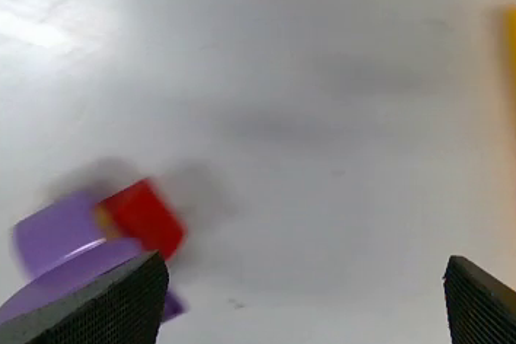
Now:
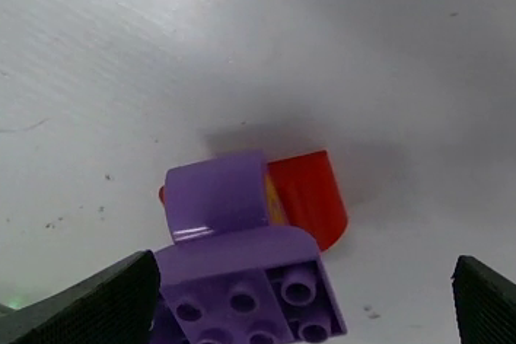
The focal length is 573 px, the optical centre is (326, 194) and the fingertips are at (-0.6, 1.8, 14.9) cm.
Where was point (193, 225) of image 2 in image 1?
[44, 261]
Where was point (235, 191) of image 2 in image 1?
[77, 225]
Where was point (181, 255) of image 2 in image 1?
[39, 287]
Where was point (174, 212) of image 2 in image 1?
[29, 255]
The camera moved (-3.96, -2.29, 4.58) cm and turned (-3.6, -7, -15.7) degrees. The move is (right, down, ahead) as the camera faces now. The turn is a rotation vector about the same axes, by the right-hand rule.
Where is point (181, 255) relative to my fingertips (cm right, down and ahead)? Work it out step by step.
In image 1: (39, 287)
Lens distortion: small
Without the rotation = (39, 287) rotated by (3.6, 7, 15.7) degrees = (113, 180)
Disparity in y = 180 − 255 = -75 px
Pixels from centre = 180 − 194 = -14 px
Depth = (focal length × move down − pixels from centre × move ahead) ÷ disparity = (573 × (-2.29) − (-14) × 4.58) ÷ (-75) = (-1312.17 − (-64.12)) ÷ (-75) = -1248.05 ÷ (-75) = 16.6 cm
Right of the camera = (x − centre x) × depth ÷ focal length = (181 − 326) × 16.6 ÷ 573 = -4.2 cm
Down from the camera = (y − centre y) × depth ÷ focal length = (255 − 194) × 16.6 ÷ 573 = 1.8 cm
Offset = (right, down, depth) − fingertips = (-4.2, 1.8, 16.6) − (-0.6, 1.8, 14.9) = (-3.6, 0.0, 1.7) cm
Between the fingers? maybe
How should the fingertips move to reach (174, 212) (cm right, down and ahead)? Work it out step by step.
In image 1: (29, 255)
Lens distortion: small
Without the rotation = (29, 255) rotated by (3.6, 7, 15.7) degrees = (112, 148)
Disparity in y = 148 − 212 = -64 px
Pixels from centre = 148 − 194 = -46 px
Depth = (focal length × move down − pixels from centre × move ahead) ÷ disparity = (573 × (-2.29) − (-46) × 4.58) ÷ (-64) = (-1312.17 − (-210.68)) ÷ (-64) = -1101.49 ÷ (-64) = 17.2 cm
Right of the camera = (x − centre x) × depth ÷ focal length = (174 − 326) × 17.2 ÷ 573 = -4.6 cm
Down from the camera = (y − centre y) × depth ÷ focal length = (212 − 194) × 17.2 ÷ 573 = 0.5 cm
Offset = (right, down, depth) − fingertips = (-4.6, 0.5, 17.2) − (-0.6, 1.8, 14.9) = (-4.0, -1.3, 2.3) cm
Between the fingers? no
